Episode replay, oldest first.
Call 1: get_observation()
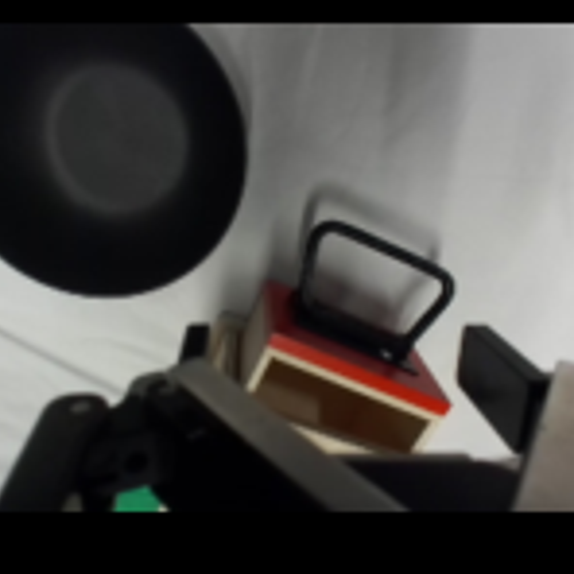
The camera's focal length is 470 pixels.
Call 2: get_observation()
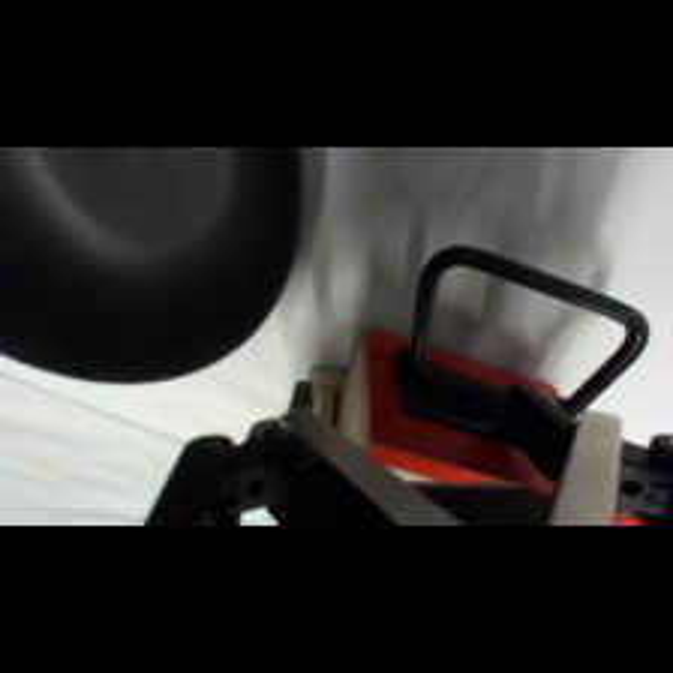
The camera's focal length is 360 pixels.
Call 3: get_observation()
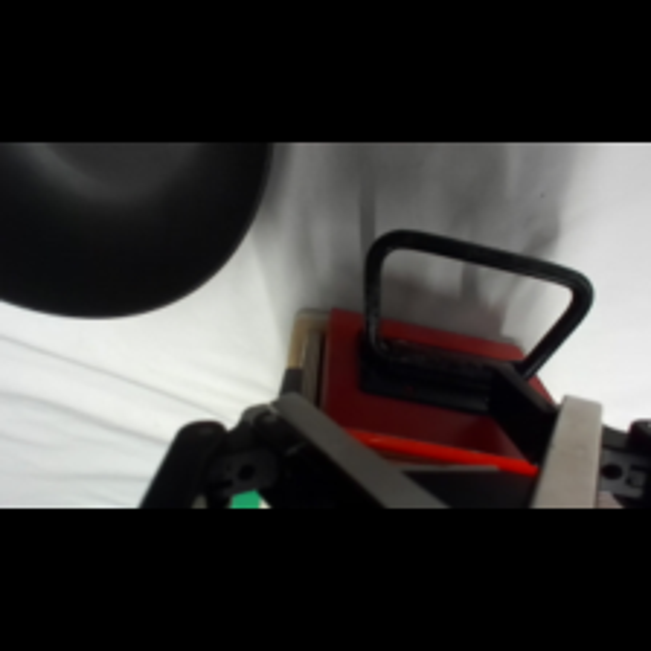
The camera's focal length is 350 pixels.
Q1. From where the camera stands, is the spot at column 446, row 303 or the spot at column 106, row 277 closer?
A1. the spot at column 106, row 277

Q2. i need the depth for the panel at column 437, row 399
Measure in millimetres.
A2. 160 millimeters

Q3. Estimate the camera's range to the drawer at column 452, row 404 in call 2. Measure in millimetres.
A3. 157 millimeters

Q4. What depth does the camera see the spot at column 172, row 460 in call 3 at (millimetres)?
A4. 88 millimeters

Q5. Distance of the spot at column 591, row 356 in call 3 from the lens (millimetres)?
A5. 228 millimeters

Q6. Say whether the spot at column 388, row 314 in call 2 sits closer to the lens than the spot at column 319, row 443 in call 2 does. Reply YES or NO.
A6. NO

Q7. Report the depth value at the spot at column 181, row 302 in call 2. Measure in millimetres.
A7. 189 millimeters

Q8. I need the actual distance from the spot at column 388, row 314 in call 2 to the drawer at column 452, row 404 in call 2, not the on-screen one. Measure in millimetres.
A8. 68 millimeters

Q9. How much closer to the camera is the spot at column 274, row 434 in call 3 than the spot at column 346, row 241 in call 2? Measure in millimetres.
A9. 86 millimeters

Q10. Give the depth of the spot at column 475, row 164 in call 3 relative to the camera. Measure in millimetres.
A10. 171 millimeters

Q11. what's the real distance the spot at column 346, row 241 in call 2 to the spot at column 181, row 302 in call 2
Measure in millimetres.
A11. 91 millimeters

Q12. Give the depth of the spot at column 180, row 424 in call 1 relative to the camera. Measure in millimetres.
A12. 97 millimeters

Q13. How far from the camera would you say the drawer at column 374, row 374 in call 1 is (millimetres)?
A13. 284 millimeters

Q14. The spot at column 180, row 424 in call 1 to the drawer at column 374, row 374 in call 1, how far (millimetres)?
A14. 201 millimeters

